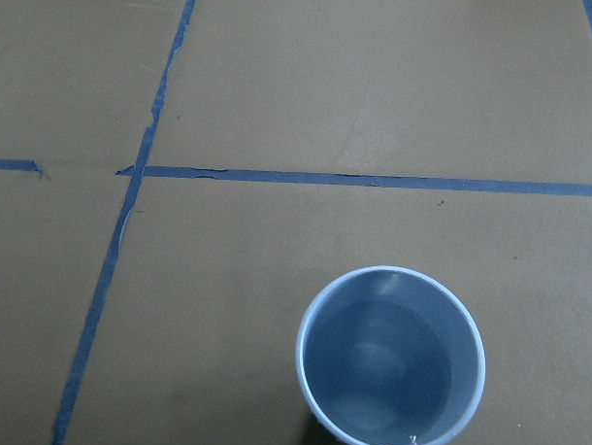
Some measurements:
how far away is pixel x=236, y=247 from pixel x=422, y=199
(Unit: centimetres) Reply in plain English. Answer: Looks like 14.6 centimeters.
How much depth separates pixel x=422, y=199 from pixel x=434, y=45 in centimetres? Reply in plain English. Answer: The gap is 7.9 centimeters.
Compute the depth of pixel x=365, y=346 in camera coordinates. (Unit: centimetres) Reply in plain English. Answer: About 26.7 centimeters from the camera.
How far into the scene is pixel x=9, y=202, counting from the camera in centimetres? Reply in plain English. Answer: Somewhere near 35.8 centimeters.
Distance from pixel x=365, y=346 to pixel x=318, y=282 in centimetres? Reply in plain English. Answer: Roughly 6.3 centimeters in a straight line.
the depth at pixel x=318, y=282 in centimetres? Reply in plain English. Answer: Pixel x=318, y=282 sits about 31.5 centimeters away.
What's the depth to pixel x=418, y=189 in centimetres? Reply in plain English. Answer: It's 34.8 centimeters away.
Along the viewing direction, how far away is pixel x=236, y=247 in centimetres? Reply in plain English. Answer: About 33.1 centimeters from the camera.
